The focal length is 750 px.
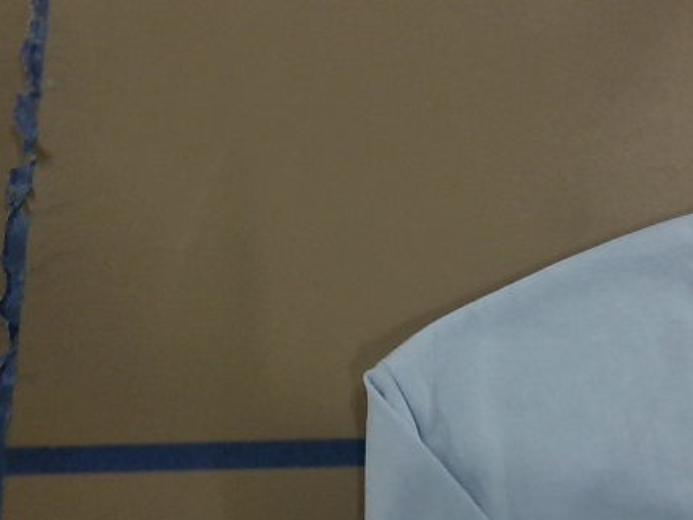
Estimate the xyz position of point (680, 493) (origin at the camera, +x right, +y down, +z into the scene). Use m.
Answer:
(0.123, 0.086, 0.267)

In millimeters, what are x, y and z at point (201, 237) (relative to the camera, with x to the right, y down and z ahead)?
(-57, -9, 303)

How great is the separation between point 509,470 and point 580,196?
11.4 centimetres

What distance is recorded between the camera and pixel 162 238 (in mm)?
303

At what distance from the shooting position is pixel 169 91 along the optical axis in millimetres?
321

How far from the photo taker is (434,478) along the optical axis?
0.27 metres

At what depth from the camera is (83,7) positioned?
1.094ft

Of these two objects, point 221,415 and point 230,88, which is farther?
point 230,88

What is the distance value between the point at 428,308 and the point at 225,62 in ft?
0.44

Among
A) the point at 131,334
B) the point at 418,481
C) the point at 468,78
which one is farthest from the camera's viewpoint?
the point at 468,78

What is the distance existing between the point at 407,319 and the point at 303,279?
1.72 inches

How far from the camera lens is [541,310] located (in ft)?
0.95

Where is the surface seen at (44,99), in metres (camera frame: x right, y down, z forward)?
(-0.124, -0.066, 0.321)

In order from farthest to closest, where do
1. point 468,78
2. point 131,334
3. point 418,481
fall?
point 468,78
point 131,334
point 418,481

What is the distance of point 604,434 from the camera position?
274 mm

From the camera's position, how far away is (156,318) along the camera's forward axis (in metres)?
0.29

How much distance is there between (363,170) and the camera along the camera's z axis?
0.31 meters

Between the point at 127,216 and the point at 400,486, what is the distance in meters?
0.15

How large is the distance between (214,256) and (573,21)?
18.3 centimetres

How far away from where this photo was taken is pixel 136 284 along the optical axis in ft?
0.98

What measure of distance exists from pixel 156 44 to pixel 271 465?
7.15 inches

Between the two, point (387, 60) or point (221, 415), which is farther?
point (387, 60)

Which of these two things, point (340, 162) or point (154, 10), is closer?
point (340, 162)
